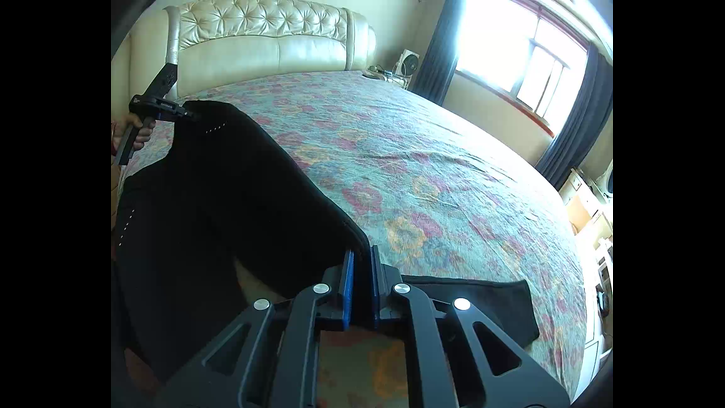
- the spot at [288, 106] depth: 566 mm.
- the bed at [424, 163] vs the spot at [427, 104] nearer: The bed at [424, 163].
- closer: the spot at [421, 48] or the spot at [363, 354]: The spot at [363, 354].
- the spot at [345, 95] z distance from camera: 772 mm.
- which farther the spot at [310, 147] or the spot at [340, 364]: The spot at [310, 147].
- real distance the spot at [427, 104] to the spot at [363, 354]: 1320 mm.
